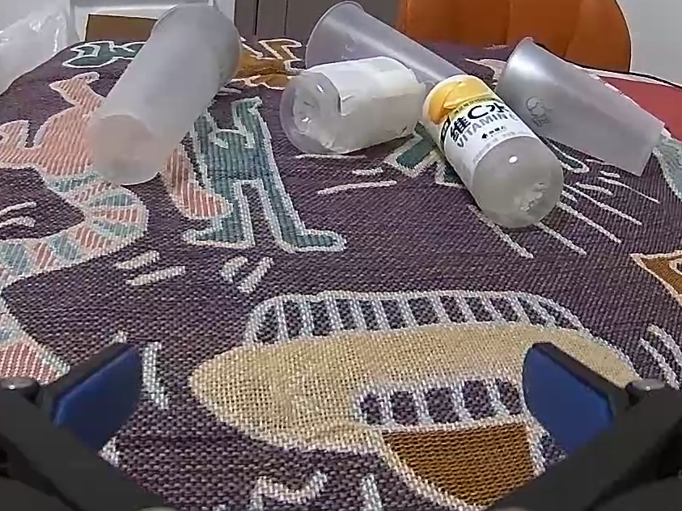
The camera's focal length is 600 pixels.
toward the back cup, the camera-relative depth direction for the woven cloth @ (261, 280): farther
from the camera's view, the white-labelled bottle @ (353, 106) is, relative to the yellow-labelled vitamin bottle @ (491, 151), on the left.
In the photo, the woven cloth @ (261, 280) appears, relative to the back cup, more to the left.
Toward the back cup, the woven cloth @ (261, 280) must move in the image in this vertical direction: up.
